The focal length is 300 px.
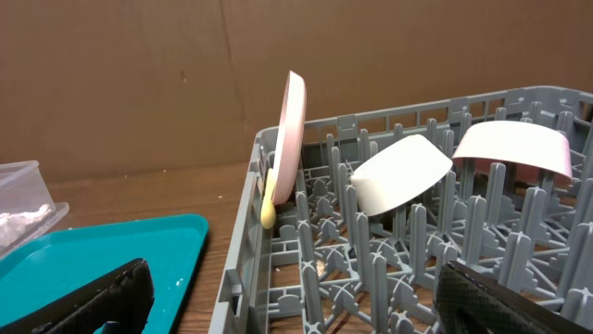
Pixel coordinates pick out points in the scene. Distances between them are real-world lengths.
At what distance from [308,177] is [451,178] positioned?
25.4cm

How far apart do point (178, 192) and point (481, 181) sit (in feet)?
1.635

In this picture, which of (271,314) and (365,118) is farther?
(365,118)

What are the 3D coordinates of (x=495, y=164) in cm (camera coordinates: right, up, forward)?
(20.7, 0.1, 30.6)

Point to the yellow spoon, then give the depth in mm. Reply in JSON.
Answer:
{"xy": [268, 211], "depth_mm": 344}

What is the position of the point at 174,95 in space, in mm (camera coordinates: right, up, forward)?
(-240, 142, 604)

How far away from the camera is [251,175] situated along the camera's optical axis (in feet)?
1.154

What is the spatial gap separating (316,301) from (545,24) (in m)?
0.597

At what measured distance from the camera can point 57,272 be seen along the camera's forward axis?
40.4 centimetres

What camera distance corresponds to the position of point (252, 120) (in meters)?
0.615

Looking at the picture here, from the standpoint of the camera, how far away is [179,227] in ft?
1.485

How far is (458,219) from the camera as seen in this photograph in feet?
1.160

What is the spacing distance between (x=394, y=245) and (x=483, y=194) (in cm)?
14.3

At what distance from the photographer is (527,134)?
0.306 m

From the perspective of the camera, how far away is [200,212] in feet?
1.613

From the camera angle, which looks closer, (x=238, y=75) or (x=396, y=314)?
(x=396, y=314)

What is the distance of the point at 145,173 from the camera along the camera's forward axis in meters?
0.682

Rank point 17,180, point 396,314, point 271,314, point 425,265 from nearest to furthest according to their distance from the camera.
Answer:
point 396,314
point 271,314
point 425,265
point 17,180
